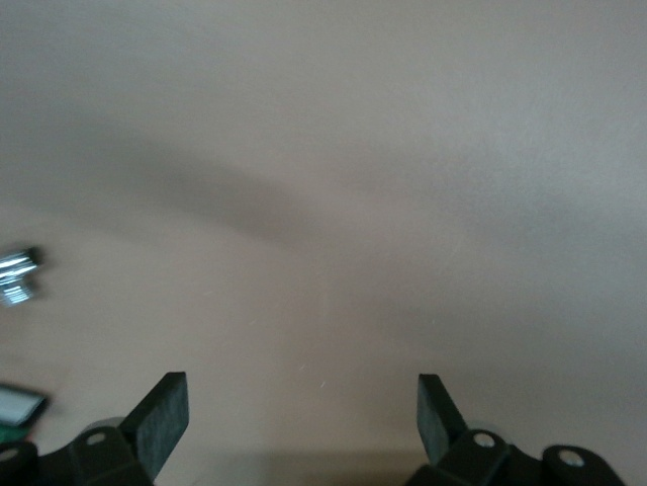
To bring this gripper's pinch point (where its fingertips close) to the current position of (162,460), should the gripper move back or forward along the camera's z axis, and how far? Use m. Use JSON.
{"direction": "back", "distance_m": 0.035}

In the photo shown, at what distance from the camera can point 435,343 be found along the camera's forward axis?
329mm

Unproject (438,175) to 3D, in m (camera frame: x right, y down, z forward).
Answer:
(0.078, -0.050, 0.274)

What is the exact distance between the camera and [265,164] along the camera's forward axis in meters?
0.27

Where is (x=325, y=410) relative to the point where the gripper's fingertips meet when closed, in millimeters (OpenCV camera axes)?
(9, 86, 192)

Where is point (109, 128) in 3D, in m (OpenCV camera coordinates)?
(-0.145, -0.079, 0.259)

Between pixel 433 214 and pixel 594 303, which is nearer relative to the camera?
pixel 433 214

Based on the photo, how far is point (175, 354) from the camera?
330 millimetres

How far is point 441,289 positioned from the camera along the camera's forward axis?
0.31 meters

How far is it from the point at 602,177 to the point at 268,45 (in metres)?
0.25

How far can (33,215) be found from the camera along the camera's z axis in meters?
0.28

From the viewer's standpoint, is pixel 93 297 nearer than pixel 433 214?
No

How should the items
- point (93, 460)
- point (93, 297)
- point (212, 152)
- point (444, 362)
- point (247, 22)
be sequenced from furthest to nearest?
1. point (444, 362)
2. point (93, 297)
3. point (212, 152)
4. point (247, 22)
5. point (93, 460)

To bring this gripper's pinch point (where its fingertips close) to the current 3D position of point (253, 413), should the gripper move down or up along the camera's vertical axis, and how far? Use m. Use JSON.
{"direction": "down", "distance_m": 0.089}

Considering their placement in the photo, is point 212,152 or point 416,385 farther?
point 416,385

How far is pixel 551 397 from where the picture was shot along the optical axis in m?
0.35

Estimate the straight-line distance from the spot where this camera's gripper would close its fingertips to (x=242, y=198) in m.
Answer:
0.16

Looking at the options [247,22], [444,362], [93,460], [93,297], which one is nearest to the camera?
[93,460]

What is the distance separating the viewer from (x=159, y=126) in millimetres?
259

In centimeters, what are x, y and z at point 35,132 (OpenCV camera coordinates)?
(-19.4, -7.7, 26.0)

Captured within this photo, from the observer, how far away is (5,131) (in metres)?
0.26

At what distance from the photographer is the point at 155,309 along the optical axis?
1.025 feet

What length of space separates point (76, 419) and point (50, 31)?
12.53 inches

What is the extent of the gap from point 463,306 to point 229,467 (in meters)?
0.27

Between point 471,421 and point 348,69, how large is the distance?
12.71 inches

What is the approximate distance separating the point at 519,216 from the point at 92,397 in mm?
388

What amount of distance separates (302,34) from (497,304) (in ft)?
0.80
